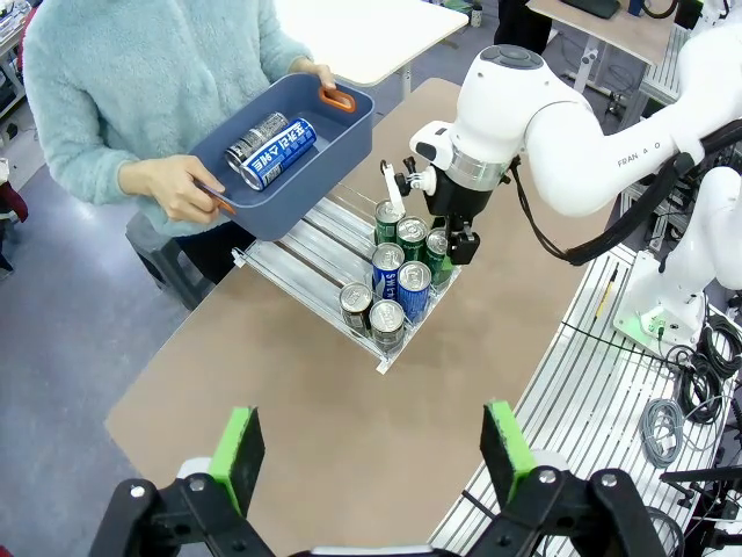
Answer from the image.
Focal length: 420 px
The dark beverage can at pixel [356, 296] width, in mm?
44 millimeters

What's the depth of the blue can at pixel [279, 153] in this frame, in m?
0.624 meters or so.

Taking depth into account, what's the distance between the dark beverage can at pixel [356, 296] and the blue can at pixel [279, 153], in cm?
I'd say 25.4 centimeters.

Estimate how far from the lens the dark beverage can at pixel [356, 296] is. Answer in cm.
About 63.5 centimeters.

